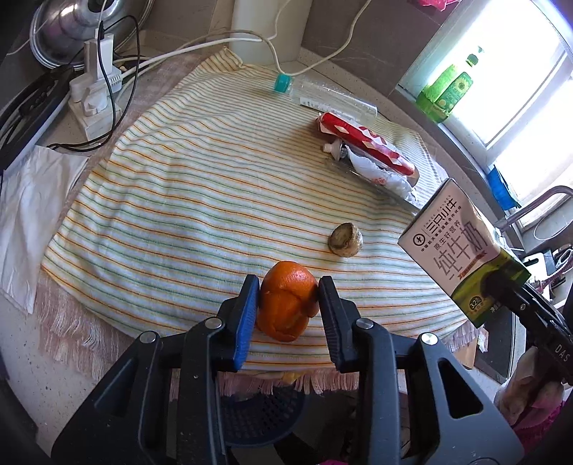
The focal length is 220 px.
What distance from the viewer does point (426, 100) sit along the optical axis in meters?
0.43

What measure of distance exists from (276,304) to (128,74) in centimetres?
31.7

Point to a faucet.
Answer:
(537, 204)

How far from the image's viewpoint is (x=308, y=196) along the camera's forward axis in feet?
0.78

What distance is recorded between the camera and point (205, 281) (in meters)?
0.16

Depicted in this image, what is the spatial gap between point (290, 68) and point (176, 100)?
1.183 feet

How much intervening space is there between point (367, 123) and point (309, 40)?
33.3 cm

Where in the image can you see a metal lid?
[68,25]

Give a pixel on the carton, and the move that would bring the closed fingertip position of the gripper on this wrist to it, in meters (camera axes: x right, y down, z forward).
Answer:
[455, 246], offset (0.119, -0.020, -0.007)

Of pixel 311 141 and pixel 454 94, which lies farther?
pixel 454 94

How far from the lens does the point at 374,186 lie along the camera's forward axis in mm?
283

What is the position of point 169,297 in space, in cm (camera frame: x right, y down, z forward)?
(-8.6, 5.2, 13.9)

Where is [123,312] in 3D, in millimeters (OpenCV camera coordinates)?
(-119, 63, 118)

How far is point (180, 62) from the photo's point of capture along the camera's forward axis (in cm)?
27.2

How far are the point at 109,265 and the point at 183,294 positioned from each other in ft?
0.22

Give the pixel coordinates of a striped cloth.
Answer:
(201, 200)

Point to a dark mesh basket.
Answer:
(258,411)

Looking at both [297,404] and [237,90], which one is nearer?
[297,404]

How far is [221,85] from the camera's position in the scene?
0.950 ft

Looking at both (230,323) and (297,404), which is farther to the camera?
(297,404)

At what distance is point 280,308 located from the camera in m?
0.10

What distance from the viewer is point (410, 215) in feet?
0.91

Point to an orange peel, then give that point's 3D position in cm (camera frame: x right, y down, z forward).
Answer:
[286, 304], at (0.0, 3.8, 10.4)
